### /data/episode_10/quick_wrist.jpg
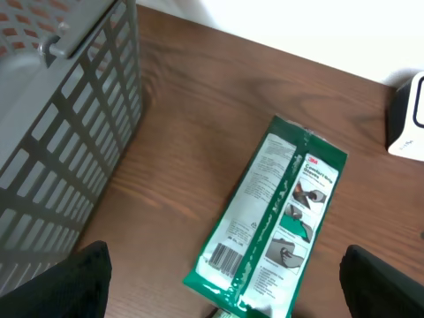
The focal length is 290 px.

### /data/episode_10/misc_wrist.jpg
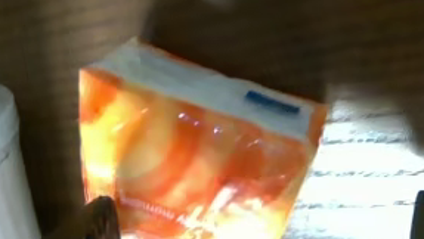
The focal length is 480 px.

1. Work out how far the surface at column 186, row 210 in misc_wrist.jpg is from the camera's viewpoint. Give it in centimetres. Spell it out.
ten centimetres
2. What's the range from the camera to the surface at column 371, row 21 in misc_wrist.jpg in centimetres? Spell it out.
ten centimetres
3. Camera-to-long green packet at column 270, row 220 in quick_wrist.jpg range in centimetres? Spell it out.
thirty-nine centimetres
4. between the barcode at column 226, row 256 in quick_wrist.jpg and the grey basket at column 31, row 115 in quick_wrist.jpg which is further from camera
the barcode
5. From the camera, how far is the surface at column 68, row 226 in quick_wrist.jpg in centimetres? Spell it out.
thirty-one centimetres
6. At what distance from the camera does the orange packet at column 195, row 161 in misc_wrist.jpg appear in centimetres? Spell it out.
ten centimetres
